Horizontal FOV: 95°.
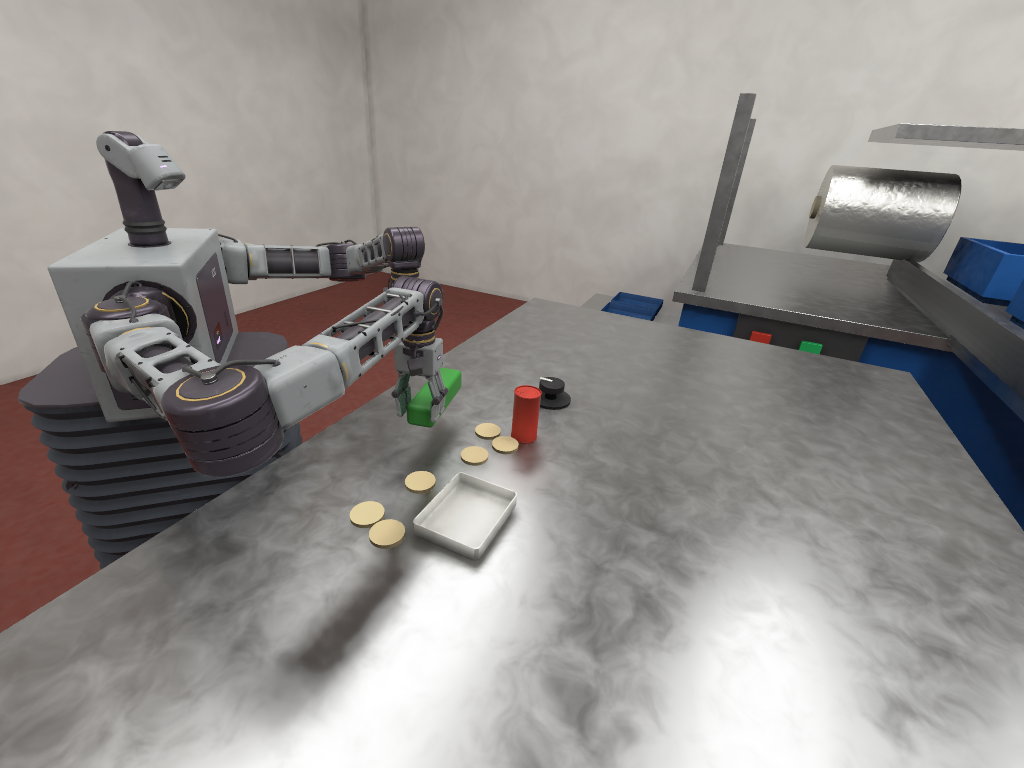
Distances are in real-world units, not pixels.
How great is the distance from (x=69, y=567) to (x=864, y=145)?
495.6cm

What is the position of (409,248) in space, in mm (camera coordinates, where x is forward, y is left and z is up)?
(1018, 222, 294)

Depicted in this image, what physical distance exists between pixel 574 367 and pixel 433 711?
104.5 cm

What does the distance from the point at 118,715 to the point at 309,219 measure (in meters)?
4.619

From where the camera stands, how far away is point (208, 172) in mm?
3527

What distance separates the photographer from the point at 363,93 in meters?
4.672

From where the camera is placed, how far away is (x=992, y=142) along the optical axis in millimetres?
2054

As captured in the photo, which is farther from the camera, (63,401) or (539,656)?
(63,401)

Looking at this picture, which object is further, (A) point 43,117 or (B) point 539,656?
(A) point 43,117

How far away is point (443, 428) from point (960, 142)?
9.006 feet

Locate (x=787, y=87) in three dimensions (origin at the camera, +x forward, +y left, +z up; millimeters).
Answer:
(3339, -1961, 2110)

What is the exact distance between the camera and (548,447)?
42.15 inches

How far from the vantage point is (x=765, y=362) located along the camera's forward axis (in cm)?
160.1

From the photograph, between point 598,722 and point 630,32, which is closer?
point 598,722

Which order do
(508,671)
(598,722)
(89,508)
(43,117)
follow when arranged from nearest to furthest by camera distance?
(598,722)
(508,671)
(89,508)
(43,117)

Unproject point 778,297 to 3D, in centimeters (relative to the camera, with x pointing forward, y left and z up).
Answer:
(221.3, -125.7, 40.8)

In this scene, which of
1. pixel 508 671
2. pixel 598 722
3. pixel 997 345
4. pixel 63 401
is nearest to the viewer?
pixel 598 722

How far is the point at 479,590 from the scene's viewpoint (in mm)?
720

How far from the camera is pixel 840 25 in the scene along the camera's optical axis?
122.16 inches

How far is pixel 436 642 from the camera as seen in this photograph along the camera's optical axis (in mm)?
642

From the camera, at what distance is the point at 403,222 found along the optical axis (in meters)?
5.142

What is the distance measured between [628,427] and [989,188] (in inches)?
147.10

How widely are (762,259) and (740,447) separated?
237.8 cm
